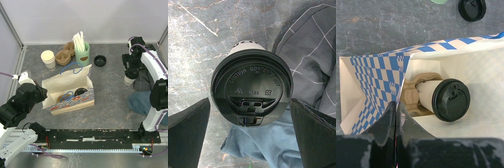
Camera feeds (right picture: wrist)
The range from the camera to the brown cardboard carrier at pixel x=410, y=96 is 38.2 cm.
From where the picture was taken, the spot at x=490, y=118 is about 35.5 cm away.
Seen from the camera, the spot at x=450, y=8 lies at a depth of 53.5 cm.
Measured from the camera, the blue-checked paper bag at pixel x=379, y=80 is 17.8 cm away.
